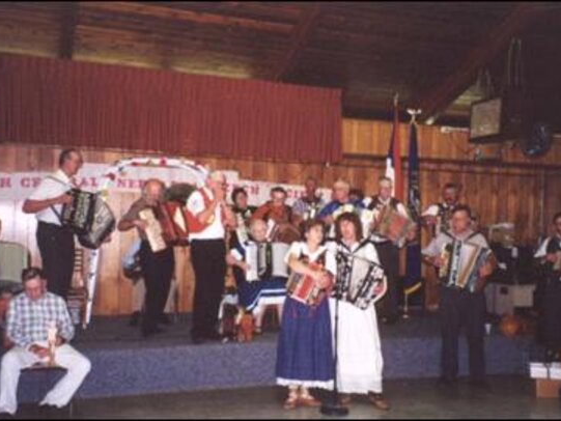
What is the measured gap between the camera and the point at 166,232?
705 centimetres

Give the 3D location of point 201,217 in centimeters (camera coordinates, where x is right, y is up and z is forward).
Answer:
(-78, -7, 678)

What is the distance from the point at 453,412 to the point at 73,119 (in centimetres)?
516

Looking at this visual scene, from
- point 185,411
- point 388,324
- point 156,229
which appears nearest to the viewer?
point 185,411

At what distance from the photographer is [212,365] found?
6712 mm

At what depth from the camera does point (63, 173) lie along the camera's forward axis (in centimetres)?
673

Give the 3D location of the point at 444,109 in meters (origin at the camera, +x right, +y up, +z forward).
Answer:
(2.34, 1.44, 9.73)

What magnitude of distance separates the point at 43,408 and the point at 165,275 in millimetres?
1842

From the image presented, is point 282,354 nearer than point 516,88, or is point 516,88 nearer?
point 282,354

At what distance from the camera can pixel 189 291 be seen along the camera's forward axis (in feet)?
31.6

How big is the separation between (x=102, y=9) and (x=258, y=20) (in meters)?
1.74

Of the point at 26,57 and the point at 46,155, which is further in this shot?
the point at 46,155

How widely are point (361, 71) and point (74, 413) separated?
5.68 meters

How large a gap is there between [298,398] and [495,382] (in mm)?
2432

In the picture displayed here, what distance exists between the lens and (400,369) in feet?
24.1

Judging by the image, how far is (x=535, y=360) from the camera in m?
7.62

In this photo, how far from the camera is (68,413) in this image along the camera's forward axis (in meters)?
5.79

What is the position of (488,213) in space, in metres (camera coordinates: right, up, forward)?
(3.44, -0.04, 11.22)

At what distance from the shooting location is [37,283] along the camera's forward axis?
5749 millimetres

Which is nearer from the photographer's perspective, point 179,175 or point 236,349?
point 236,349

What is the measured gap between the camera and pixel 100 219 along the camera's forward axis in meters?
6.91

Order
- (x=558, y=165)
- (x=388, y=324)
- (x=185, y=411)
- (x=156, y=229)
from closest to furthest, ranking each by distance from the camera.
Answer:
(x=185, y=411), (x=156, y=229), (x=388, y=324), (x=558, y=165)

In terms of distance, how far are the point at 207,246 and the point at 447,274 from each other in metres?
2.42
